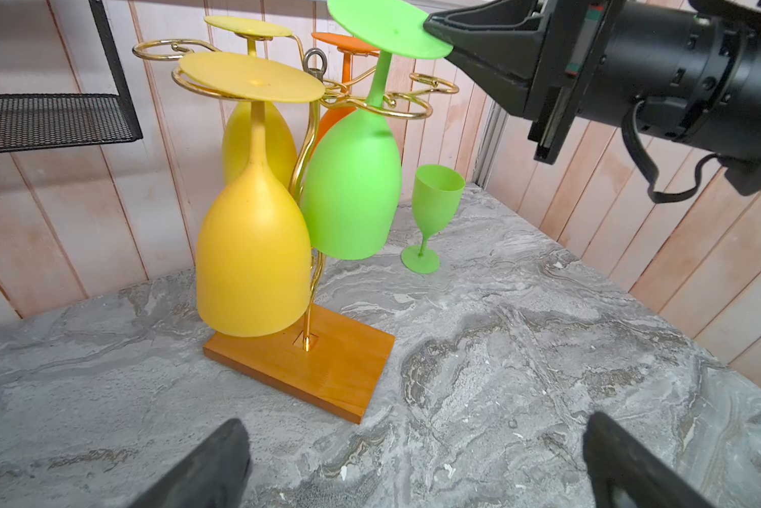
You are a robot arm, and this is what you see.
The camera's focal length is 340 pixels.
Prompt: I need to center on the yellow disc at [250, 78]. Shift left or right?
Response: Left

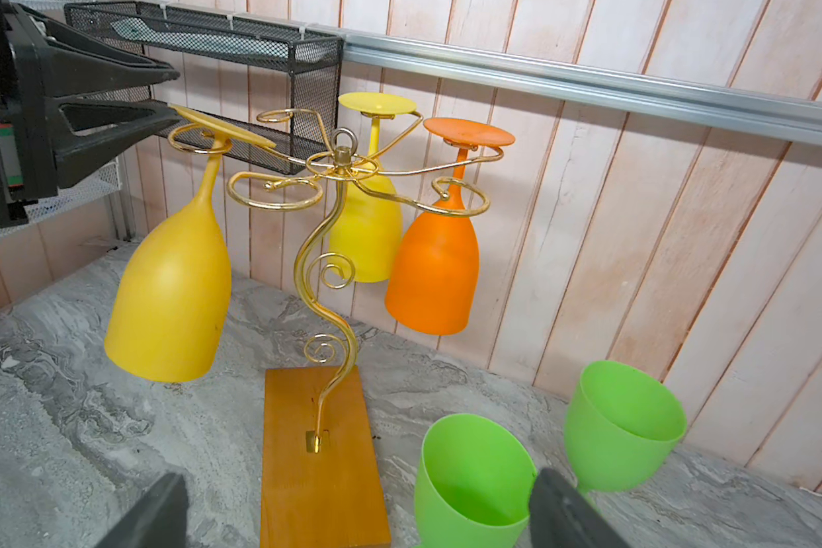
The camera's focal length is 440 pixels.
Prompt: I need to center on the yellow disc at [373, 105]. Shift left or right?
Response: Right

